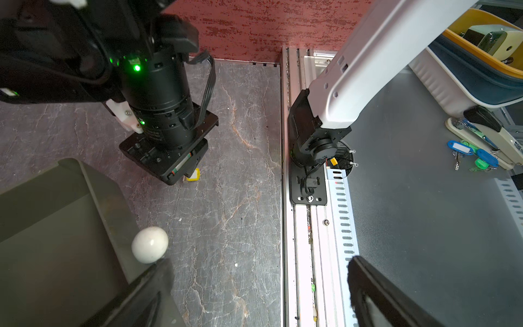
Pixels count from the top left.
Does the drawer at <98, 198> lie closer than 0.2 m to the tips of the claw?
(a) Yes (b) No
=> (a)
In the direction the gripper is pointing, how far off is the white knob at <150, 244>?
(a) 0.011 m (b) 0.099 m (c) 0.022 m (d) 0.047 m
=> (d)
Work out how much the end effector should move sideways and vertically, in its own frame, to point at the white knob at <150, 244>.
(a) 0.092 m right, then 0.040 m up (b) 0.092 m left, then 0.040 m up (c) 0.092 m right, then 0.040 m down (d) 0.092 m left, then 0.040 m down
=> (d)
